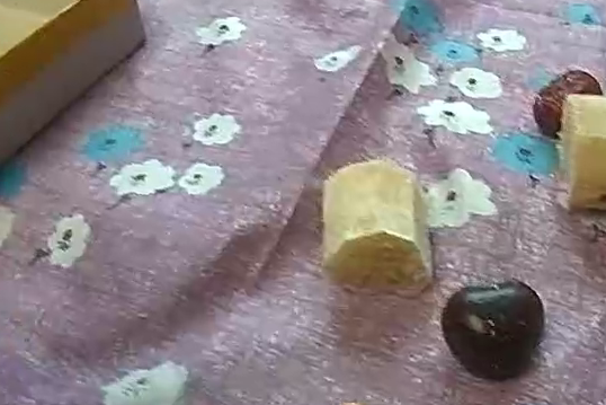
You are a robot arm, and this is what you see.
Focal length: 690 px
estimated width of the pale chunk at x=379, y=241 = 0.03 meters
camera range to the pale chunk at x=379, y=241 = 0.19 meters
